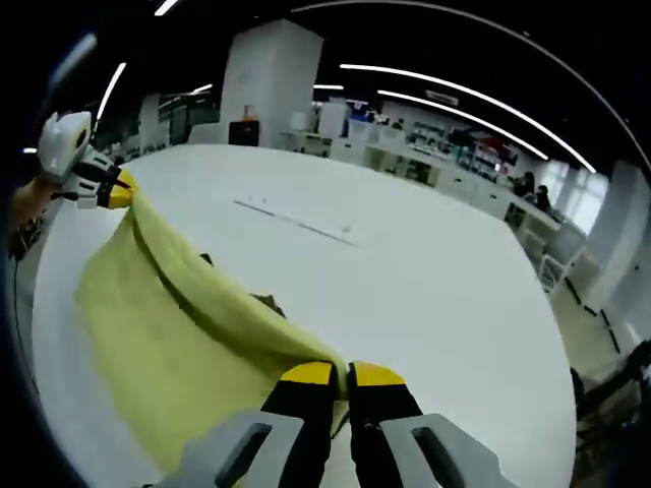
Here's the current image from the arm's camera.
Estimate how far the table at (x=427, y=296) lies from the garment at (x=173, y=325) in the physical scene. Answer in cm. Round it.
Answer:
30 cm
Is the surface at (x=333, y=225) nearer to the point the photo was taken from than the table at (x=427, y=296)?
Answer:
no
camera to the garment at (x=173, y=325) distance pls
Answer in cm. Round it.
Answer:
16 cm
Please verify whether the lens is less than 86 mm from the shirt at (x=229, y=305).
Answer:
no
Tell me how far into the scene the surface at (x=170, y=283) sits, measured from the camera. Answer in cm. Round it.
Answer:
18 cm
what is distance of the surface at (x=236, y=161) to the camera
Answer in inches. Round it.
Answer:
29 in
